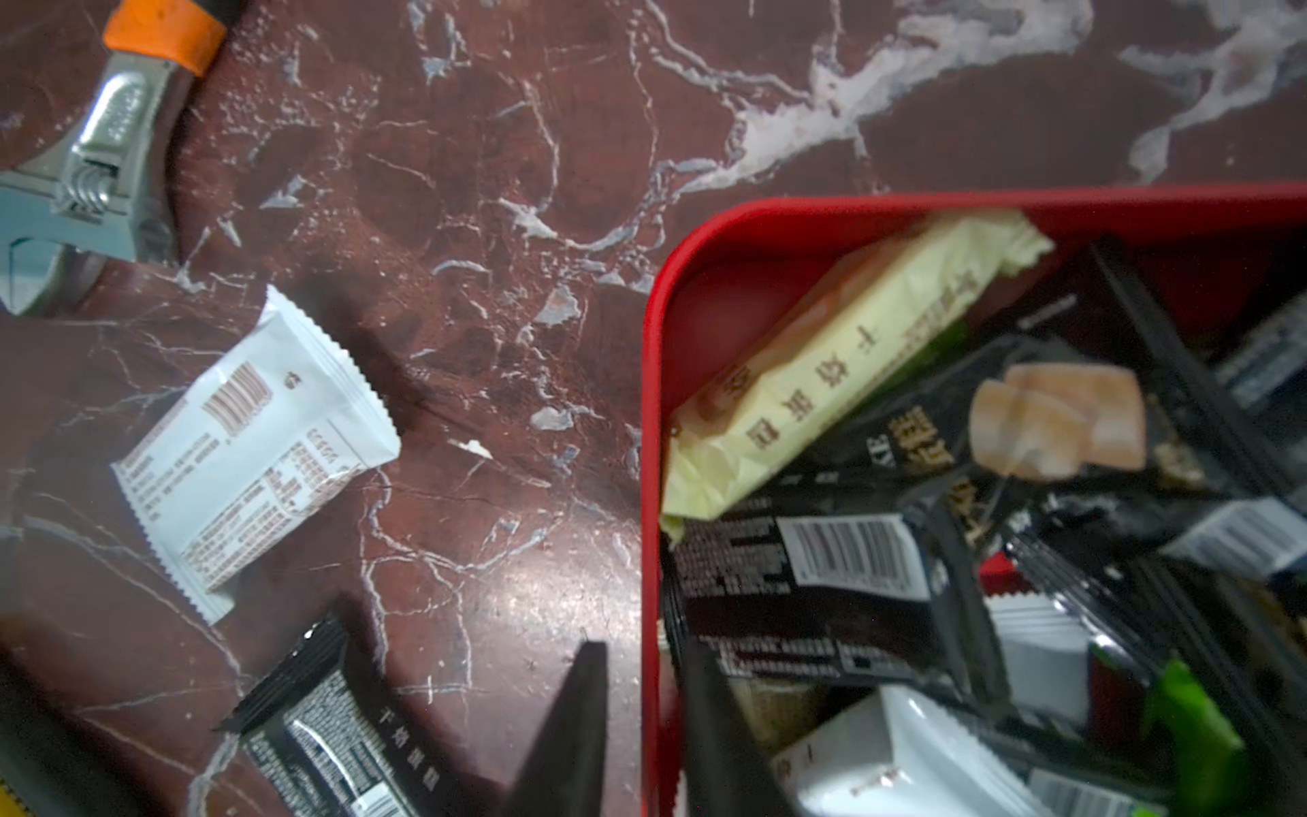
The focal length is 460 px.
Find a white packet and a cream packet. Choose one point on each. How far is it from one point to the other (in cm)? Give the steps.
White packet: at (279, 423), depth ~ 13.2 cm
Cream packet: at (905, 284), depth ~ 8.0 cm
Difference in the image plane ~ 15.2 cm
Depth difference = 13.2 - 8.0 = 5.2 cm
Distance = sqrt(difference in the image plane**2 + depth difference**2) = sqrt(15.2**2 + 5.2**2) = 16.1 cm
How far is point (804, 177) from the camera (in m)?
0.129
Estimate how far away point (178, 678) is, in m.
0.164
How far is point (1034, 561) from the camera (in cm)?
11.5
